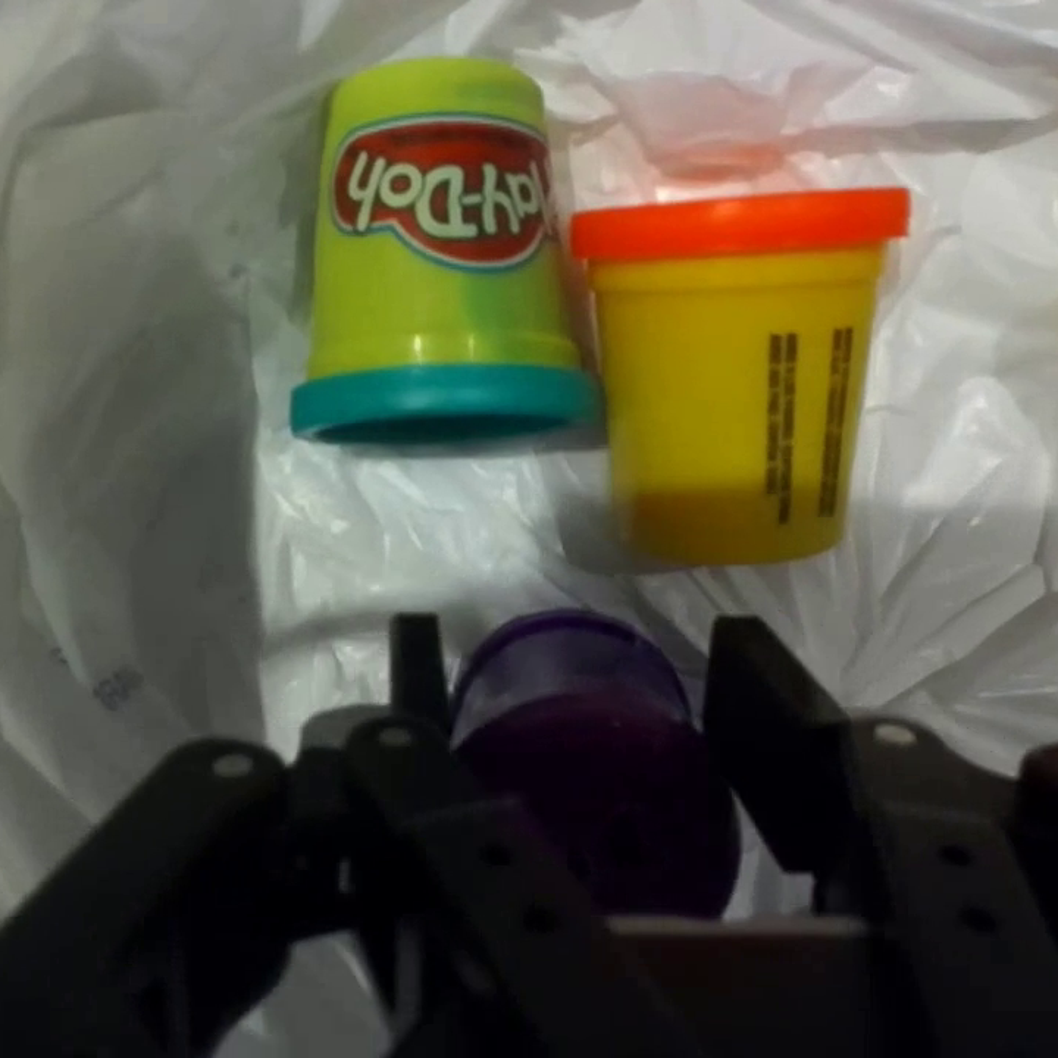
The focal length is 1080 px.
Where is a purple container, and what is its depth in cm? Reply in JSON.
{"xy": [578, 739], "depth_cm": 14.8}
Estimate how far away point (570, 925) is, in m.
0.088
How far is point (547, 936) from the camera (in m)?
0.086
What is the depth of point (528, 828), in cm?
10.1
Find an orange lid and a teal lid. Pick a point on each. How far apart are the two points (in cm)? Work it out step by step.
Orange lid: at (800, 222), depth ~ 15.0 cm
Teal lid: at (434, 401), depth ~ 15.6 cm
Gap across the image ~ 5.6 cm
Depth gap = 15.6 - 15.0 = 0.6 cm
Distance = sqrt(gap across the image**2 + depth gap**2) = sqrt(5.6**2 + 0.6**2) = 5.6 cm
